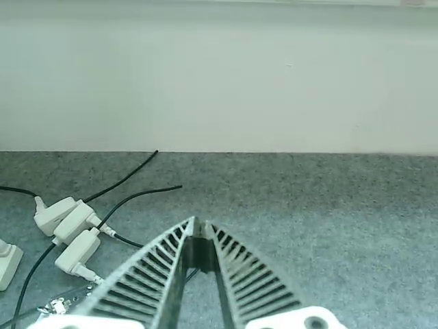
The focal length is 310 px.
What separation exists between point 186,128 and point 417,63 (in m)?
0.30

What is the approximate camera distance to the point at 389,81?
0.38 metres

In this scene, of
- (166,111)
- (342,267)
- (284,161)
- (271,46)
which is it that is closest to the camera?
(271,46)

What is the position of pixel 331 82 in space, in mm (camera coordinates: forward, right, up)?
(379, 128, 101)

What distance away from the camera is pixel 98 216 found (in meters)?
0.41

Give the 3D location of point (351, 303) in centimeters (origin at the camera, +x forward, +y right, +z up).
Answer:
(35.2, 14.2, -15.7)

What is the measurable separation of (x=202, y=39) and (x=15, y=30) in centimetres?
19.7

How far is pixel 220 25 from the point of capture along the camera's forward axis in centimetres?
32.2

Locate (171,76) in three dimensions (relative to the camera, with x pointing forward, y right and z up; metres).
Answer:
(0.372, -0.067, 0.106)

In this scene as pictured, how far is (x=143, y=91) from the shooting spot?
39.0 cm

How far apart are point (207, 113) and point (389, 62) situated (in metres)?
0.23

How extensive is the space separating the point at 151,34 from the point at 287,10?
14.3 cm

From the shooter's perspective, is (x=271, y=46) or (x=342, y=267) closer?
(x=271, y=46)

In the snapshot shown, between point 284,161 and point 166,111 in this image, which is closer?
point 166,111

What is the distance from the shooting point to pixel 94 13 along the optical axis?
312 mm

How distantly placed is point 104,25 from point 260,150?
267 millimetres

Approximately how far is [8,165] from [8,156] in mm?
19

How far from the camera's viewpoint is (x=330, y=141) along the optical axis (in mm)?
463

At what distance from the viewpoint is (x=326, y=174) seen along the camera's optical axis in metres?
0.46

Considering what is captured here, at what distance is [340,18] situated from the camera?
0.32m

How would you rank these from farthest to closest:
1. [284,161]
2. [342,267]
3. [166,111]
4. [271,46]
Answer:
[284,161], [166,111], [342,267], [271,46]

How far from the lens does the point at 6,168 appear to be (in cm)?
45.4

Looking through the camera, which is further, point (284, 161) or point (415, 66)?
point (284, 161)
